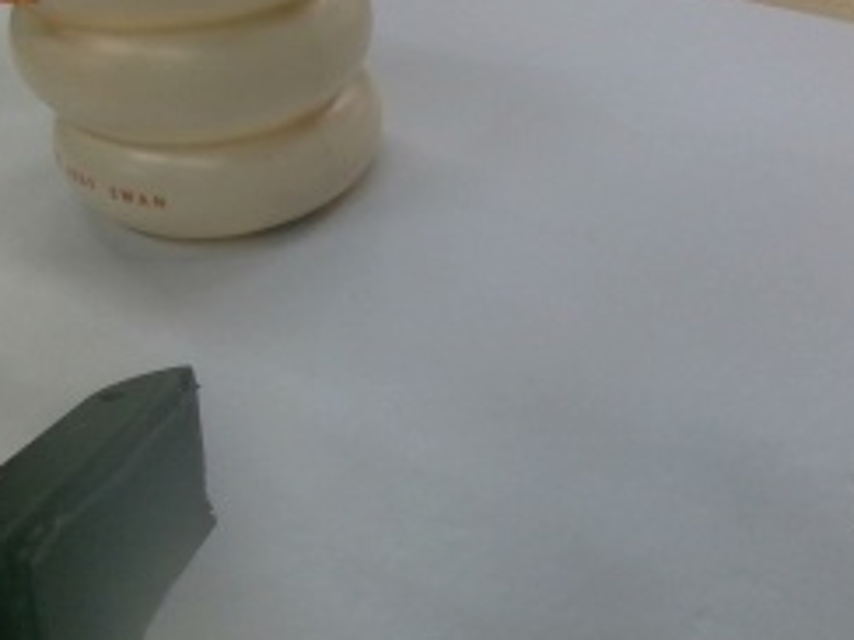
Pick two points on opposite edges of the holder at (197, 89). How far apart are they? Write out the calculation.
Real size ≈ 9.3 cm
Edge pixels: (29, 83), (369, 83)
Apparent size = 369 - 29 = 340 px
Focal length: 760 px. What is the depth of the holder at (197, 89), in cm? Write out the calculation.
Depth = focal length × real size / apparent size = 760 × 9.3 / 340 = 20.8 cm
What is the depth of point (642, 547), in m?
0.158
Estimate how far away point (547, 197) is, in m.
0.248
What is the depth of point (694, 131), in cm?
27.7
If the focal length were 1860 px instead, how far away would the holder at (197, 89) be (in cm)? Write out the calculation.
Depth = focal length × real size / apparent size = 1860 × 9.3 / 340 = 50.9 cm
